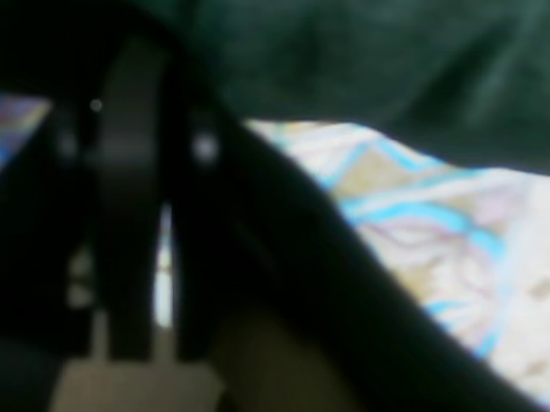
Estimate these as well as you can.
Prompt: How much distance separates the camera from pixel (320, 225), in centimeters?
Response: 8.1 centimeters

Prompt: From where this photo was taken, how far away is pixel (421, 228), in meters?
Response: 0.200 meters

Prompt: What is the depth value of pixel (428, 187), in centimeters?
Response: 19.2 centimeters

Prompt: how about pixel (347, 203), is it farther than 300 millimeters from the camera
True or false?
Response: false

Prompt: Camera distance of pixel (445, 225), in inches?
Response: 8.0 inches

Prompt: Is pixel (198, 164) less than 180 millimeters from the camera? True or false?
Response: true

